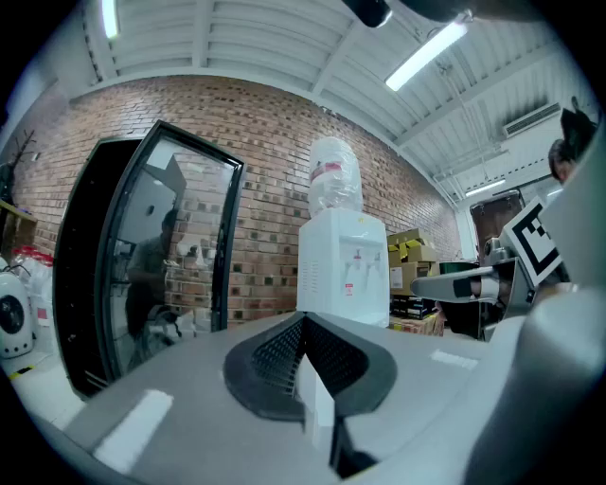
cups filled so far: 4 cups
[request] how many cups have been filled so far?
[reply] 4 cups
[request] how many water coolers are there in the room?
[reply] there's one water cooler.
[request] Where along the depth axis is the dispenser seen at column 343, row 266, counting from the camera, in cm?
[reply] roughly 47.1 cm
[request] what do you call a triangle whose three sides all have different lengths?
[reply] it's called a scalene triangle.
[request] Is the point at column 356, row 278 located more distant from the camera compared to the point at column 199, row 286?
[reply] yes
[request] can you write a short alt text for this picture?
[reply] a fisheye view past a robot gripper of a white water cooler against a brick wall, with an open dark-framed glass door to its left.
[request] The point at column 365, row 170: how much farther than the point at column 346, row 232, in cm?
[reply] roughly 84.7 cm
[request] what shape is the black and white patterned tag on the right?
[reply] square
